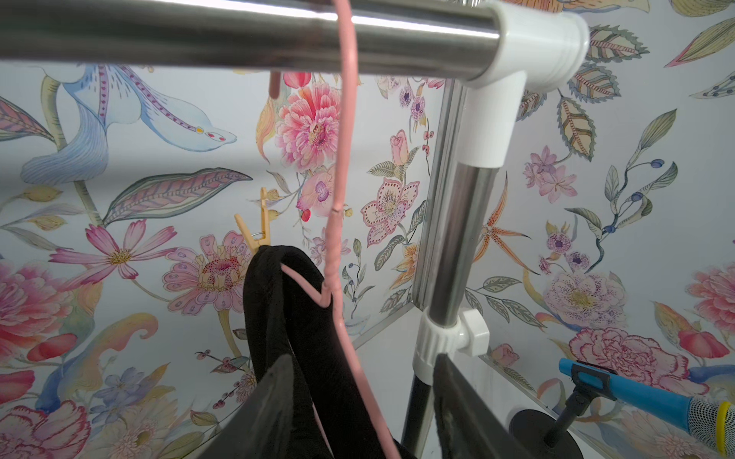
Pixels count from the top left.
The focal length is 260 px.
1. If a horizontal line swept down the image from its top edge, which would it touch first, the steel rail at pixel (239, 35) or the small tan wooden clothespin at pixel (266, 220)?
the steel rail
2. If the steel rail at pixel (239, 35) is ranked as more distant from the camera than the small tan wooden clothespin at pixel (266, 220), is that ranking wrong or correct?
wrong
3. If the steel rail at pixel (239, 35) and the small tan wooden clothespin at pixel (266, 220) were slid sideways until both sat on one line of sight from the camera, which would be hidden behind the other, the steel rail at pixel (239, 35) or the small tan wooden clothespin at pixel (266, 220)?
the small tan wooden clothespin
